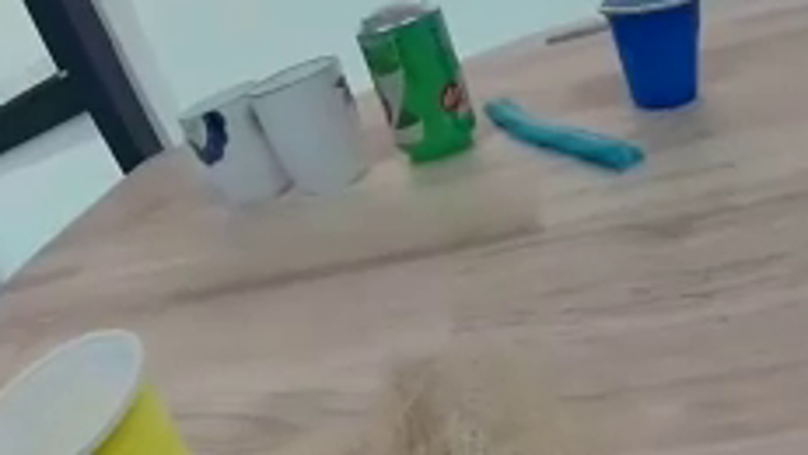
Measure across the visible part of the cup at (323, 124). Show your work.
Real size ≈ 6.7 cm
Edges: (274, 147), (354, 111)
Apparent size = √((354 − 274)² + (147 − 111)²) = 88 px
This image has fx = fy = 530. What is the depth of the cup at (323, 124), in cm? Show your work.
Distance from the camera = focal length × real size ÷ apparent size = 530 × 6.7 ÷ 88 = 40.4 cm
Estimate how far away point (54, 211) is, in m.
1.256
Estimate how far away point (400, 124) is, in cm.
38.1
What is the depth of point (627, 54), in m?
0.339
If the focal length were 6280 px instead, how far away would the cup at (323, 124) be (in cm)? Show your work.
Distance from the camera = focal length × real size ÷ apparent size = 6280 × 6.7 ÷ 88 = 478.1 cm
